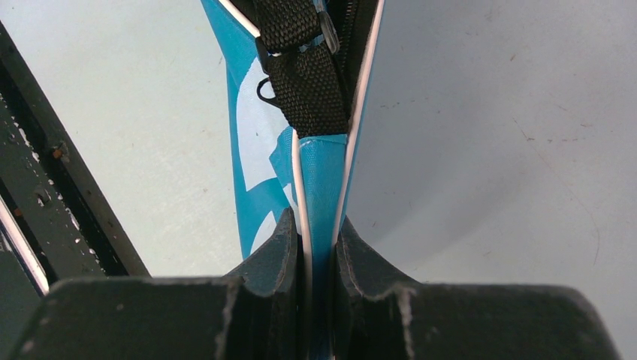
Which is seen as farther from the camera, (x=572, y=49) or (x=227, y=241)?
(x=572, y=49)

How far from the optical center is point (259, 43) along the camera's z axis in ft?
0.346

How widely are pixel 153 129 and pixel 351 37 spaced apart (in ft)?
0.935

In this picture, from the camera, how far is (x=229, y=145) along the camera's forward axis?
324 millimetres

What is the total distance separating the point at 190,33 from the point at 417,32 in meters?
0.237

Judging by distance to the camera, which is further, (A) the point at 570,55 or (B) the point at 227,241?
(A) the point at 570,55

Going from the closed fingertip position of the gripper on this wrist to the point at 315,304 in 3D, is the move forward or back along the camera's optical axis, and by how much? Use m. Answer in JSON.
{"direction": "back", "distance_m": 0.049}

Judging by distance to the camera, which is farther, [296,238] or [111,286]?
[296,238]

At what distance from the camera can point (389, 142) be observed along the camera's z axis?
12.89 inches

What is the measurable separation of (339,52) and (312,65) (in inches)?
0.42

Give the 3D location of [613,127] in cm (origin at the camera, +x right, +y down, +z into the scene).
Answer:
(30.4, -5.5, 33.4)

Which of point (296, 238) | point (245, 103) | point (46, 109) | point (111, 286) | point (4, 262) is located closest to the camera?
point (111, 286)

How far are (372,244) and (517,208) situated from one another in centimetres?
15.3

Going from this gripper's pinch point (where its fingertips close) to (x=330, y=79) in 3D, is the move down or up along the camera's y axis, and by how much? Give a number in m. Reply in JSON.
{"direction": "up", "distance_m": 0.047}

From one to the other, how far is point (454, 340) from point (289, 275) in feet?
0.174

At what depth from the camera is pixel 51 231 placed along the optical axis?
312mm

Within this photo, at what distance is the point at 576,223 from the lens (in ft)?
1.064

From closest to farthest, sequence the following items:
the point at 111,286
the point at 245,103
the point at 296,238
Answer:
the point at 111,286 < the point at 296,238 < the point at 245,103

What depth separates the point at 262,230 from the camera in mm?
177

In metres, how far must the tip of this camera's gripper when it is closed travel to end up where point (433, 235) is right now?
0.207

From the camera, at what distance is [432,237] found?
320 mm

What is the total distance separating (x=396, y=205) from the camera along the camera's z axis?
1.055 feet

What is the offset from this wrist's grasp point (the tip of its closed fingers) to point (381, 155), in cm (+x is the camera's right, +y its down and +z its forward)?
(6.2, -4.2, 17.7)

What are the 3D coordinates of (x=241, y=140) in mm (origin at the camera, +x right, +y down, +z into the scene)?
(-47, -23, 190)

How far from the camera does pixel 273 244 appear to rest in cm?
10.2

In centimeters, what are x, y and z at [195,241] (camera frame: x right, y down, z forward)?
(-12.3, 6.0, 31.5)

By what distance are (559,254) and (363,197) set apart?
0.671 ft
